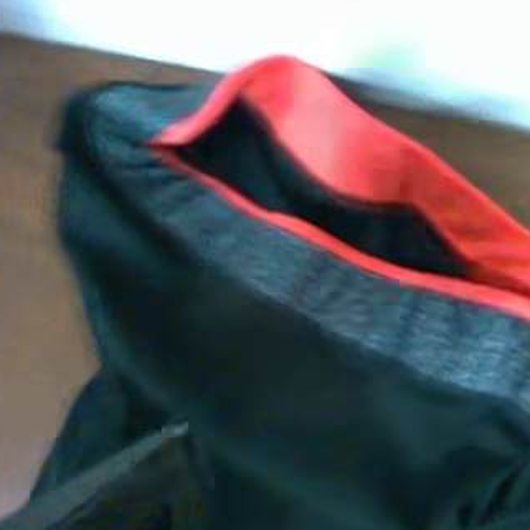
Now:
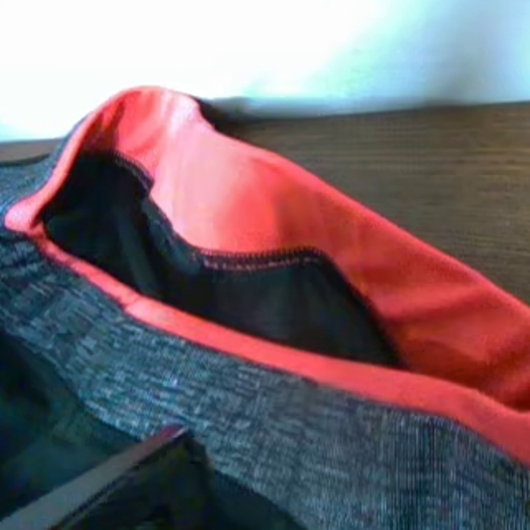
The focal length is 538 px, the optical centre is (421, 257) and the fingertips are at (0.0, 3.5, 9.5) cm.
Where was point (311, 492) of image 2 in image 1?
[417, 348]
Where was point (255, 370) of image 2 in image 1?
[373, 275]
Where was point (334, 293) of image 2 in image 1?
[427, 237]
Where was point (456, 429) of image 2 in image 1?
[526, 318]
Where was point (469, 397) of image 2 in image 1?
out of view
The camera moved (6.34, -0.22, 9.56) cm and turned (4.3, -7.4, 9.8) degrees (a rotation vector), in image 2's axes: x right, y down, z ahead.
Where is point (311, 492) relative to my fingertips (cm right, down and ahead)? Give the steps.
Match in image 1: (417, 348)
Lens distortion: small
With the camera's turn undone = (417, 348) rotated by (-4.3, 7.4, -9.8) degrees = (507, 384)
Parallax in x = 507 - 311 = 196 px
Pixels from centre = 507 - 421 = 86 px
Depth = (focal length * move right - pixels from centre * move ahead) / parallax = (538 * 6.34 - 86 * 9.56) / 196 = (3410.92 - 822.16) / 196 = 2588.76 / 196 = 13.2 cm
Right of the camera = (x - centre x) * depth / focal length = (311 - 421) * 13.2 / 538 = -2.7 cm
Down from the camera = (y - centre y) * depth / focal length = (492 - 257) * 13.2 / 538 = 5.8 cm
Offset = (right, down, depth) - fingertips = (-2.7, 5.8, 13.2) - (0.0, 3.5, 9.5) = (-2.7, 2.3, 3.7) cm
Would the fingertips close on that exact spot? no
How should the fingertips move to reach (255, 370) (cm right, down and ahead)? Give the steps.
Match in image 1: (373, 275)
Lens distortion: small
With the camera's turn undone = (373, 275) rotated by (-4.3, 7.4, -9.8) degrees = (449, 317)
Parallax in x = 449 - 255 = 194 px
Pixels from centre = 449 - 421 = 28 px
Depth = (focal length * move right - pixels from centre * move ahead) / parallax = (538 * 6.34 - 28 * 9.56) / 194 = (3410.92 - 267.68) / 194 = 3143.24 / 194 = 16.2 cm
Right of the camera = (x - centre x) * depth / focal length = (255 - 421) * 16.2 / 538 = -5.0 cm
Down from the camera = (y - centre y) * depth / focal length = (370 - 257) * 16.2 / 538 = 3.4 cm
Offset = (right, down, depth) - fingertips = (-5.0, 3.4, 16.2) - (0.0, 3.5, 9.5) = (-5.0, -0.1, 6.7) cm
Would the fingertips close on that exact spot? no
